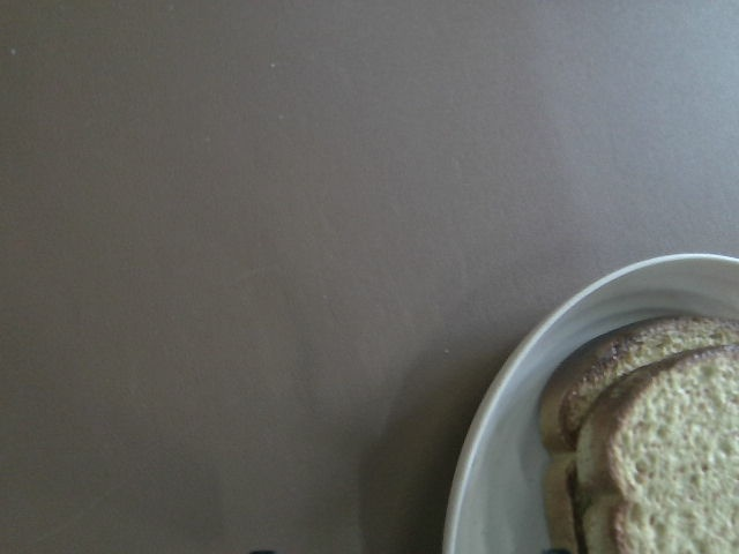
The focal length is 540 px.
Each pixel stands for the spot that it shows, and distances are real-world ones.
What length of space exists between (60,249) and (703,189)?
251 mm

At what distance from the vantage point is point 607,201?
21.9cm

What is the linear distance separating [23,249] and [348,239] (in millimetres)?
103

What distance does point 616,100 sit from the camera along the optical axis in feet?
0.737

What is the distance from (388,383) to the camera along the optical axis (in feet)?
0.623

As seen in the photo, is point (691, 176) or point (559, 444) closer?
point (559, 444)

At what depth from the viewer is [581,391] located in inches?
7.20

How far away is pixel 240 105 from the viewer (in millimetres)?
188

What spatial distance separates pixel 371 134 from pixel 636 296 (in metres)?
0.115

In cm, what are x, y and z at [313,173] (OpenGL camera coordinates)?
(-2.0, 3.8, -19.1)

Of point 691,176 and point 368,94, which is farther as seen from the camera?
point 691,176

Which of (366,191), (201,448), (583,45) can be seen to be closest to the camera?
(201,448)

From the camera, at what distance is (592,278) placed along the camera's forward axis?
0.701 ft

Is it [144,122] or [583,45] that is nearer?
[144,122]

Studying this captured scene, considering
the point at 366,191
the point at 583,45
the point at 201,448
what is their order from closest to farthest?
the point at 201,448 < the point at 366,191 < the point at 583,45

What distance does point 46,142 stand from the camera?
0.172 m

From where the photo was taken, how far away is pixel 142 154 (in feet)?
0.586

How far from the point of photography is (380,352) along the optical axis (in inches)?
7.50

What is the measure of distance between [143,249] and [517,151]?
0.143 m

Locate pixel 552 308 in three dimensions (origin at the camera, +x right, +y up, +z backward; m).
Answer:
(0.071, -0.011, -0.208)

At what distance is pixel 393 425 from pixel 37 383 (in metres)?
0.115

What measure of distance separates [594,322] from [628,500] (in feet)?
0.205

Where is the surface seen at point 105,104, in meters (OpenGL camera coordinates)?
(-0.087, 0.058, -0.177)
